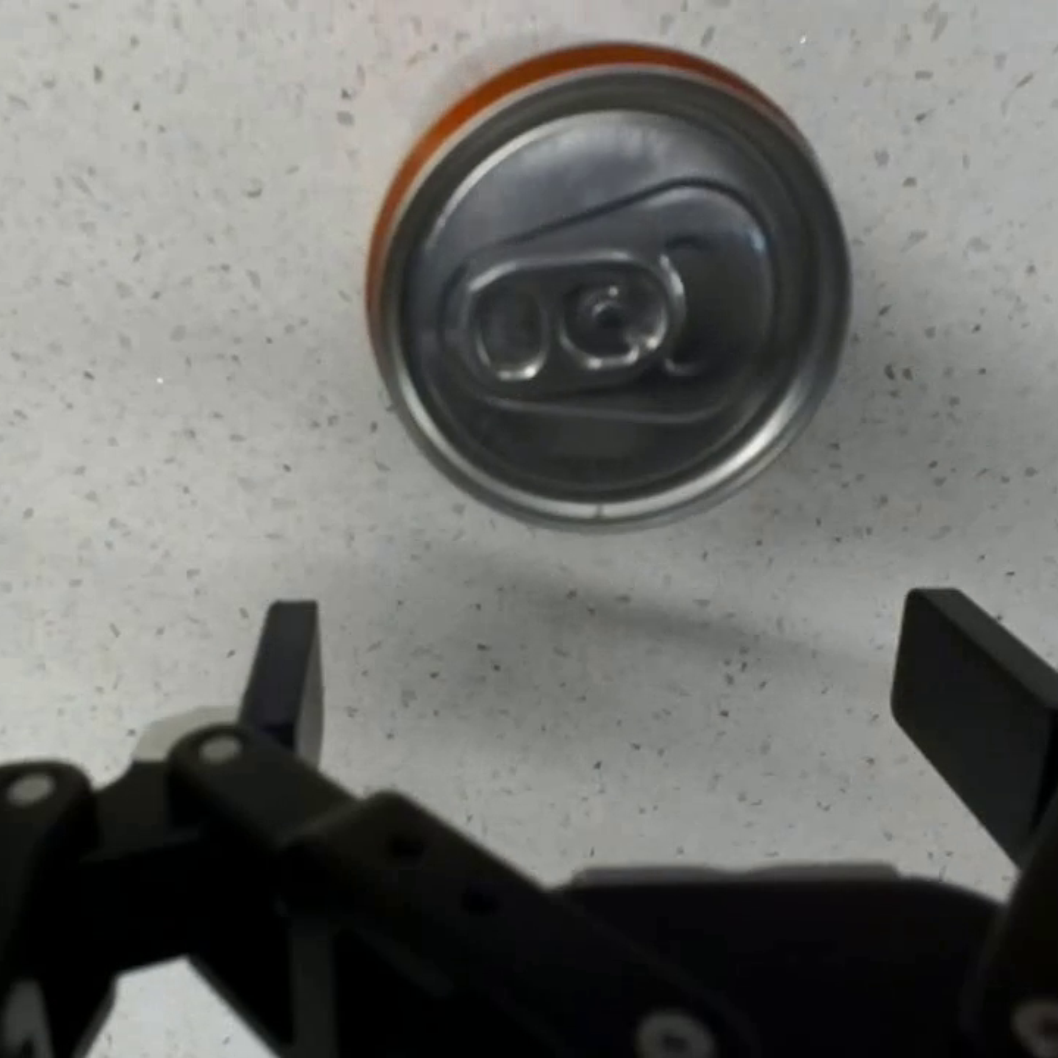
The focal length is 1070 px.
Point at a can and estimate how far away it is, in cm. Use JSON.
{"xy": [610, 262], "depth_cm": 12.0}
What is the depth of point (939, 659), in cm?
14.7
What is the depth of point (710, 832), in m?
0.285
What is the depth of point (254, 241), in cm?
22.2
